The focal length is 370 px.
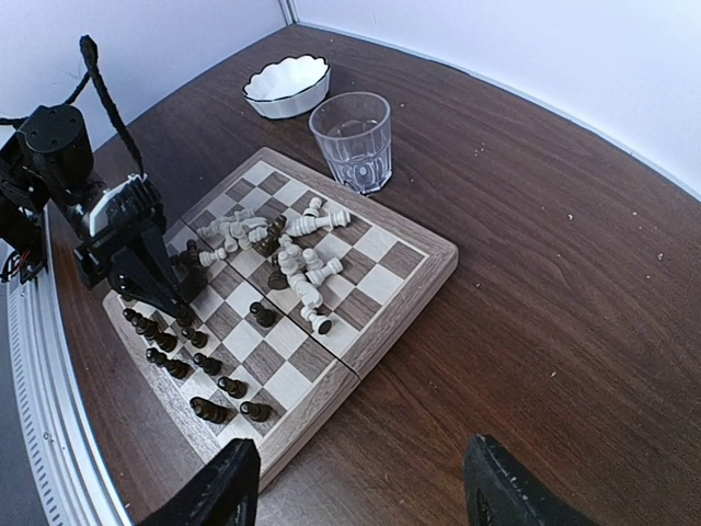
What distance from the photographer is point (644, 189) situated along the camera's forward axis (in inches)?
13.82

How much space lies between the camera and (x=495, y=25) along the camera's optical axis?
0.447 meters

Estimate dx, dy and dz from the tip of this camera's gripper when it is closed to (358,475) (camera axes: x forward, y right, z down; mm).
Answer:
(167, 0, 114)

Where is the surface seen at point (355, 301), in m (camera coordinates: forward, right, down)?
(0.315, -0.001, 0.035)

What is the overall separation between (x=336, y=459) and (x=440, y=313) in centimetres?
15.3

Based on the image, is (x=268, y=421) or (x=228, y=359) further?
(x=228, y=359)

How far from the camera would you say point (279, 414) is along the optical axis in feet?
0.890

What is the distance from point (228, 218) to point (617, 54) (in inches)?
19.99

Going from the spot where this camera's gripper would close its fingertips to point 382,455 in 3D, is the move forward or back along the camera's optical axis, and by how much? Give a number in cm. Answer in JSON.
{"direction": "forward", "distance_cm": 17.3}

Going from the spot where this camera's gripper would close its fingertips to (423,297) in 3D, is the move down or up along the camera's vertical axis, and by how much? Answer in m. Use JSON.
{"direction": "up", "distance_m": 0.023}

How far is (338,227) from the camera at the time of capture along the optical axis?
36.3 cm

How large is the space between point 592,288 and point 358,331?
224 millimetres

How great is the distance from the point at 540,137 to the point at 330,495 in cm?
46.0

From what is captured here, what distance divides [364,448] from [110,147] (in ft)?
2.417

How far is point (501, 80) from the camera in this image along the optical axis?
50.9 centimetres

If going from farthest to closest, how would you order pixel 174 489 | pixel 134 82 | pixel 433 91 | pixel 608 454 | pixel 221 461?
pixel 134 82 > pixel 433 91 > pixel 174 489 > pixel 608 454 > pixel 221 461

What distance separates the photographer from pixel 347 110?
39.5 cm

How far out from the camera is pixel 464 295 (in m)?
0.328

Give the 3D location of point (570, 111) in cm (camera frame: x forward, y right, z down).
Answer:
(44.6, 30.8, -21.4)

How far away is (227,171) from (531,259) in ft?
1.315

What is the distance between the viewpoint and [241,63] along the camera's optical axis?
698mm

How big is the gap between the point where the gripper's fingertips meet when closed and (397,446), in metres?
0.200

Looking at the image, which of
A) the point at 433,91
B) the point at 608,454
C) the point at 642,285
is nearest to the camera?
the point at 608,454

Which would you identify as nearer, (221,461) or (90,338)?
(221,461)

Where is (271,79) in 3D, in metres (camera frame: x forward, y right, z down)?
(0.566, -0.143, -0.304)

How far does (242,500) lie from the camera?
83 millimetres

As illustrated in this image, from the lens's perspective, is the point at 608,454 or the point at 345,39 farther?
the point at 345,39
